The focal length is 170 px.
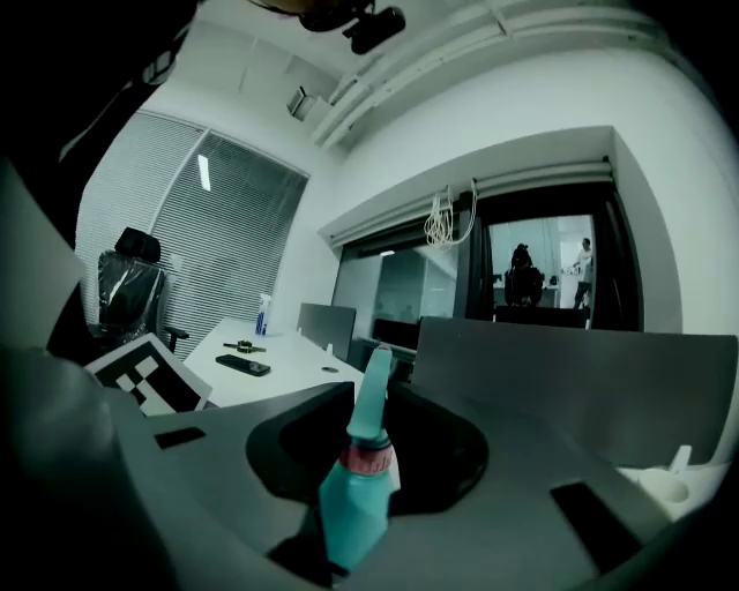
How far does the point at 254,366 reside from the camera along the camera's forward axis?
0.453 meters

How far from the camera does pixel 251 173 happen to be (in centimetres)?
124.3

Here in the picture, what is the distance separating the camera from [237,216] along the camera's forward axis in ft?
4.041

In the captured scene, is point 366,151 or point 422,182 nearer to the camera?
point 422,182

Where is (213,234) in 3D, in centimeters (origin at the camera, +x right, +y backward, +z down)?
(-132.2, -112.2, -52.0)

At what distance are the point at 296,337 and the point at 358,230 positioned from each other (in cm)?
98.7

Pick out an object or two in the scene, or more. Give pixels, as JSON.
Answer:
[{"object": "pink collar", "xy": [368, 457]}]

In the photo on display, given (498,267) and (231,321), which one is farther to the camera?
(231,321)

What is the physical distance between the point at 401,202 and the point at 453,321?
3.099 feet

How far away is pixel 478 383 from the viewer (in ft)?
1.057

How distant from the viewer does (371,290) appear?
1.644 metres

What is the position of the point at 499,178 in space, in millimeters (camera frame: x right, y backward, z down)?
(621, -637, -576)

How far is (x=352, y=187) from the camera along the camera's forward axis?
135.4cm

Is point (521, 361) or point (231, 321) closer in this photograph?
point (521, 361)

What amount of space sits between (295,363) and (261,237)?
1.309 metres

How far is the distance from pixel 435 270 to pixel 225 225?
1742 millimetres

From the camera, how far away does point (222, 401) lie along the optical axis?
0.833 feet

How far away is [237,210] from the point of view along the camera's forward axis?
1225mm
